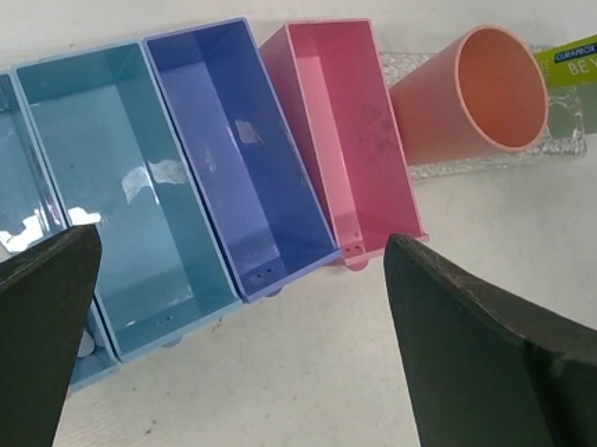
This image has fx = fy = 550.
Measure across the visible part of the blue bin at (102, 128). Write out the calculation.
Physical span ~ 16.8 cm
Edges: (76, 56), (181, 336)
Apparent span = sqrt((181 - 76)**2 + (336 - 56)**2) = 299 px
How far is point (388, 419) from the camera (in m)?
0.430
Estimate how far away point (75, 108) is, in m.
0.363
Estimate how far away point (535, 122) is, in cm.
37.7
